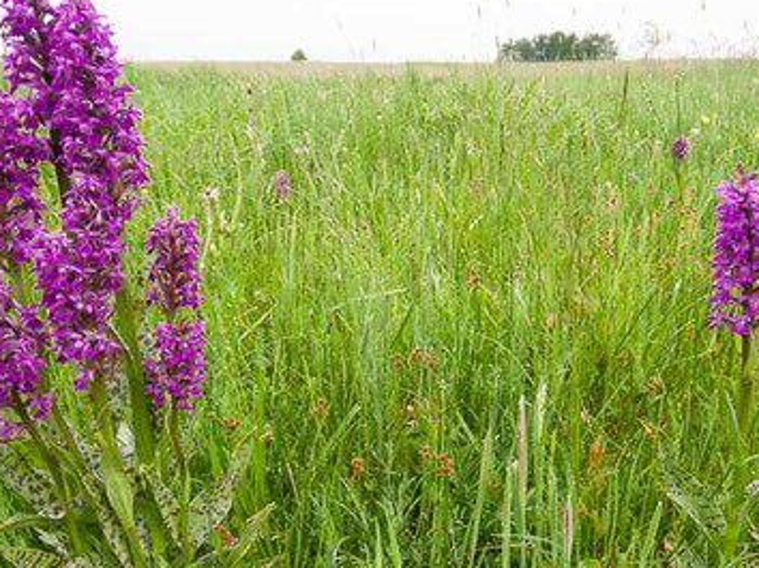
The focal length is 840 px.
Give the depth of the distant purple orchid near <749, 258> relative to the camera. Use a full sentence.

The distance from the camera to the distant purple orchid near <749, 258> is 516 mm.

